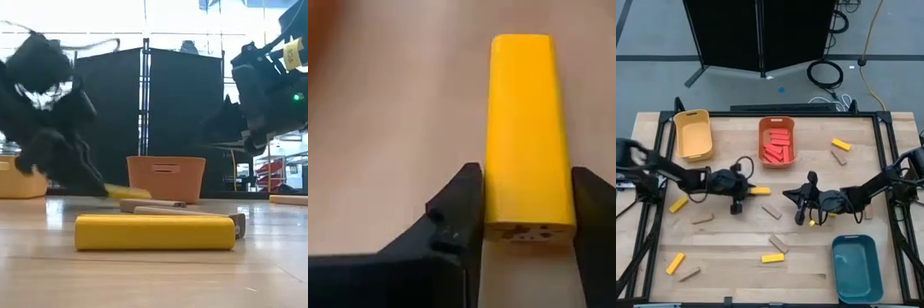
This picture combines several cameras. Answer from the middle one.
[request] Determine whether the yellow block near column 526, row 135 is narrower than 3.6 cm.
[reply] yes
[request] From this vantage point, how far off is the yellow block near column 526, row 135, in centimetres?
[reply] 10.2 cm
